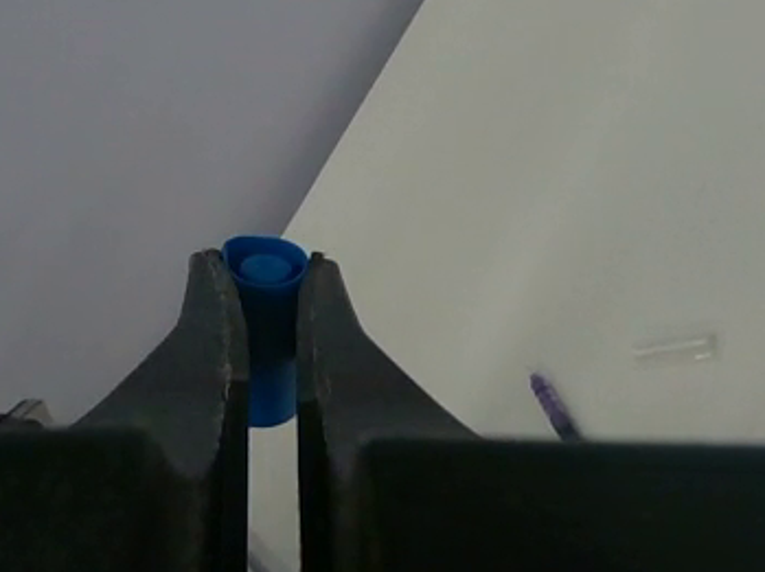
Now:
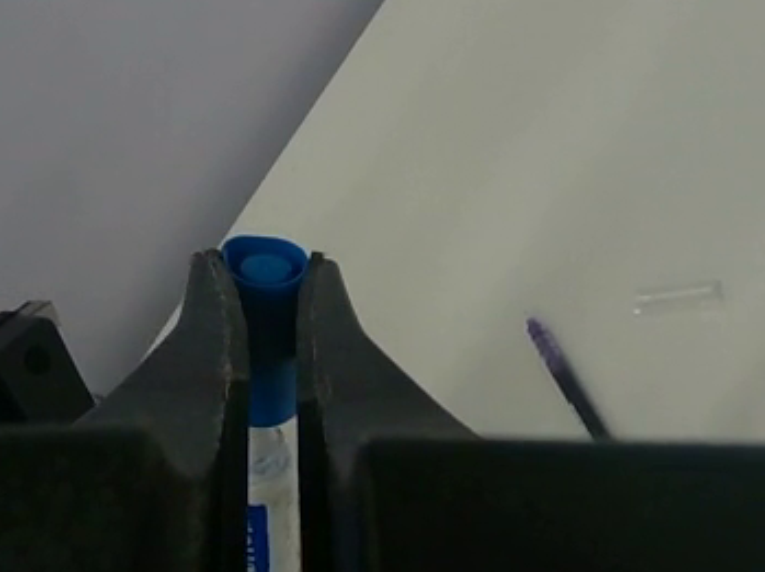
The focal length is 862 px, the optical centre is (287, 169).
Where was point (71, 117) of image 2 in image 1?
[89, 189]
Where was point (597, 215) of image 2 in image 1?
[594, 268]
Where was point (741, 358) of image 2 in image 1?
[736, 409]
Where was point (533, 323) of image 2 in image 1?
[536, 378]
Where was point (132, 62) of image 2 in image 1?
[145, 133]
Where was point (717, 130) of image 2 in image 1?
[706, 179]
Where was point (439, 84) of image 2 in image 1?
[442, 140]
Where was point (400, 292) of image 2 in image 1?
[409, 349]
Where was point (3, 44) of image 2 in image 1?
[20, 125]
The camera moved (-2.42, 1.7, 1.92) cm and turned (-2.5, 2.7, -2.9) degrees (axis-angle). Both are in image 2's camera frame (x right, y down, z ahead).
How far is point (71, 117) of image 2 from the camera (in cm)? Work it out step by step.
Match in image 1: (89, 189)
Lens distortion: small
Without the rotation = (89, 189) rotated by (2.5, -2.7, 2.9) degrees = (46, 140)
Parallax in x = 46 − 71 = -25 px
Pixels from centre = 46 − 287 = -241 px
Depth = (focal length × move right − pixels from centre × move ahead) ÷ parallax = (862 × (-2.42) − (-241) × 1.92) ÷ (-25) = (-2086.04 − (-462.72)) ÷ (-25) = -1623.32 ÷ (-25) = 64.9 cm
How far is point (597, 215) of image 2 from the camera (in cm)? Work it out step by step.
Match in image 1: (594, 268)
Lens distortion: small
Without the rotation = (594, 268) rotated by (2.5, -2.7, 2.9) degrees = (543, 243)
Parallax in x = 543 − 597 = -54 px
Pixels from centre = 543 − 287 = 256 px
Depth = (focal length × move right − pixels from centre × move ahead) ÷ parallax = (862 × (-2.42) − 256 × 1.92) ÷ (-54) = (-2086.04 − 491.52) ÷ (-54) = -2577.56 ÷ (-54) = 47.7 cm
